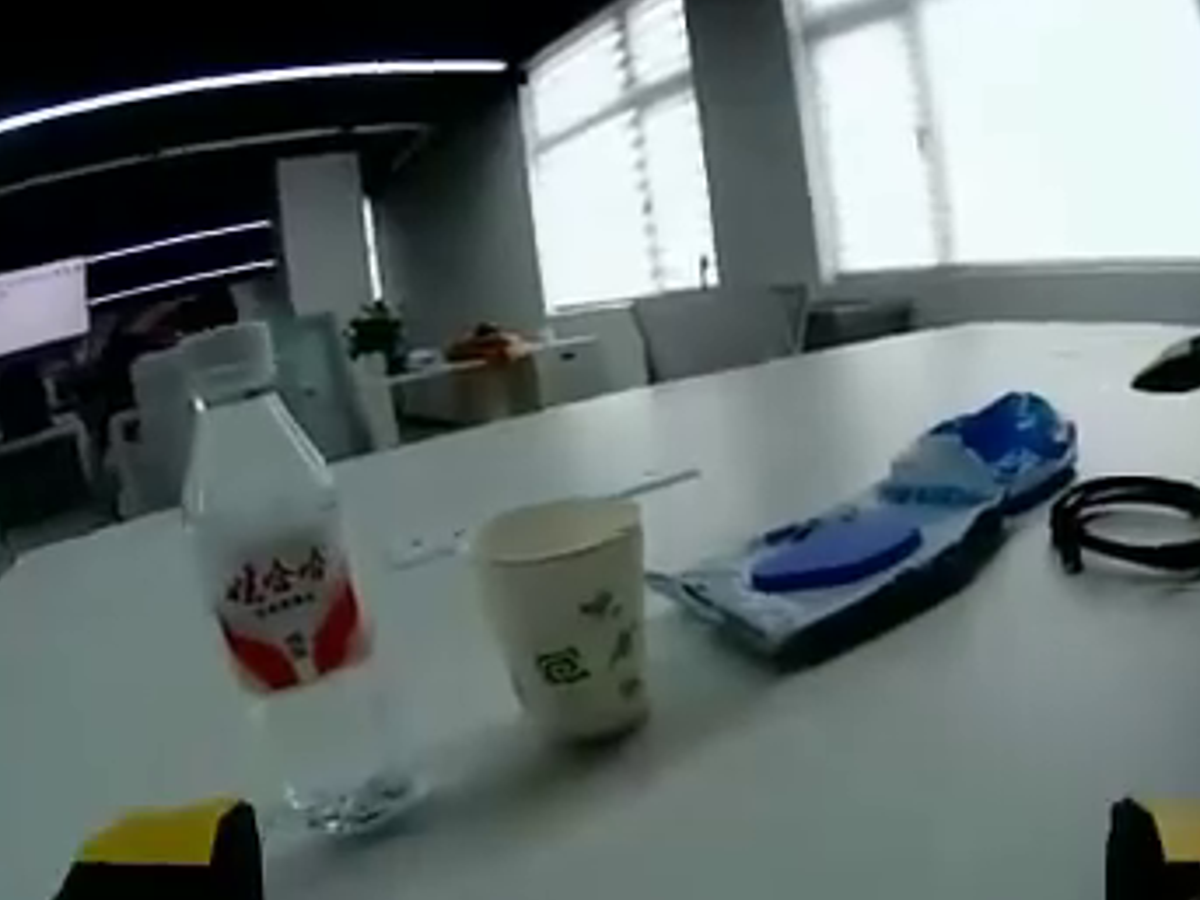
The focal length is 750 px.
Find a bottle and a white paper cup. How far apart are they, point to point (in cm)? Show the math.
Bottle: at (260, 481), depth ≈ 18.5 cm
White paper cup: at (561, 562), depth ≈ 23.9 cm
Gap in the image plane ≈ 8.4 cm
Depth gap = 23.9 − 18.5 = 5.4 cm
Distance = √(gap in the image plane² + depth gap²) = √(8.4² + 5.4²) = 10.0 cm
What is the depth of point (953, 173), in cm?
248.3
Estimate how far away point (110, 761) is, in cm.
24.5
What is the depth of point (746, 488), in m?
0.586
